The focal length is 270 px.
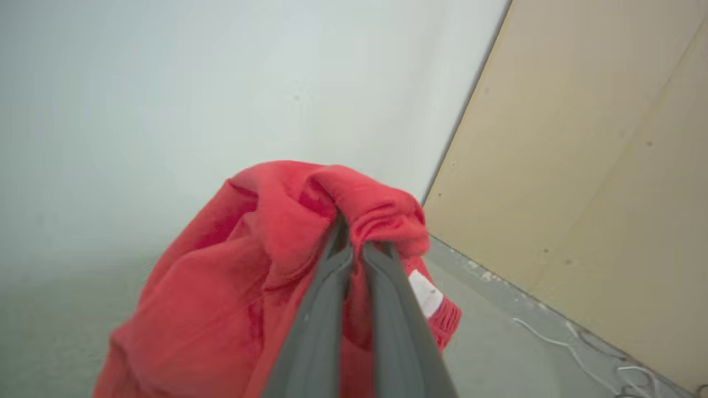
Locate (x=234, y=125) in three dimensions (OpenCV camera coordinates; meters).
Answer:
(-0.218, -0.156, 0.479)

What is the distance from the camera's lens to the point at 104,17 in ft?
0.975

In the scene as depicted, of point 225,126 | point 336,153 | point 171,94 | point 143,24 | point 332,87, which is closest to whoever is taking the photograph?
point 143,24

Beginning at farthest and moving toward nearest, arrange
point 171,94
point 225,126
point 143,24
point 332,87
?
point 332,87
point 225,126
point 171,94
point 143,24

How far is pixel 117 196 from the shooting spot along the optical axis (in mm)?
395

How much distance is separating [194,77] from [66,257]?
13.14 inches

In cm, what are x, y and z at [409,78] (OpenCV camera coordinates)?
(15.9, -39.0, 77.4)

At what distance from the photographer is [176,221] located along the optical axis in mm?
480

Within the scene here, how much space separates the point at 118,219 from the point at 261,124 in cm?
28.6

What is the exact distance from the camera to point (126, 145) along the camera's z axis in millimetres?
375

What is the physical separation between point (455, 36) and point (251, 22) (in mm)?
681

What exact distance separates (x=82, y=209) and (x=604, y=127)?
118.8cm

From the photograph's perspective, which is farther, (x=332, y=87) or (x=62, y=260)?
(x=332, y=87)

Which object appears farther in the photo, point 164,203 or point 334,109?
point 334,109

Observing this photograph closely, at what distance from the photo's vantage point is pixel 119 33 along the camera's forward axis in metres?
0.314

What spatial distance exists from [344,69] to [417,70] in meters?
0.294

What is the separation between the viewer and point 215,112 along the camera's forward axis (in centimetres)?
44.4

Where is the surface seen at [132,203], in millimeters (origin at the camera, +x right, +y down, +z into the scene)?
(-355, -14, 415)

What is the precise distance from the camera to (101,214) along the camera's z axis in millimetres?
390

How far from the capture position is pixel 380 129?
786 mm

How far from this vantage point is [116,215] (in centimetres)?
40.6

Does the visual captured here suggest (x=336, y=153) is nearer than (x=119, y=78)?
No

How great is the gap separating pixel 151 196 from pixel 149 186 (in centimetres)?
2.0
